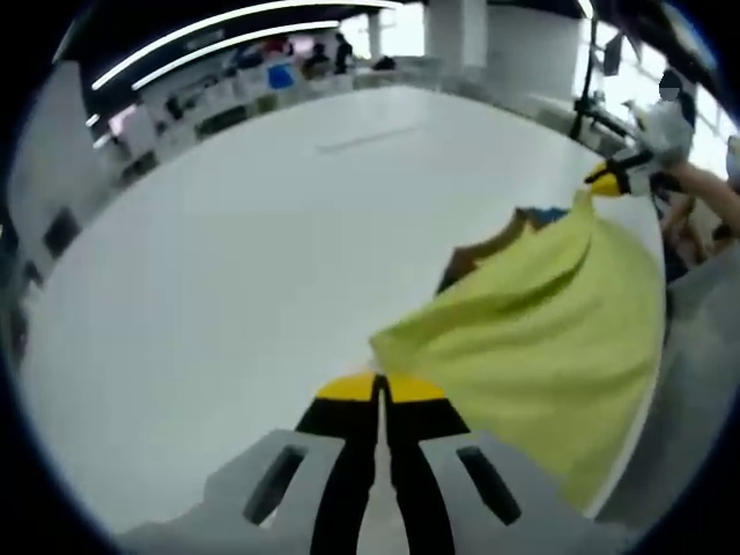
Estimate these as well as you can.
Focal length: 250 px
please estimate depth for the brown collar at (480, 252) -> 21.3 centimeters
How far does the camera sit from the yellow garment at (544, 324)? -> 16.3 centimeters
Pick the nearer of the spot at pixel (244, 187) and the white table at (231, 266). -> the white table at (231, 266)
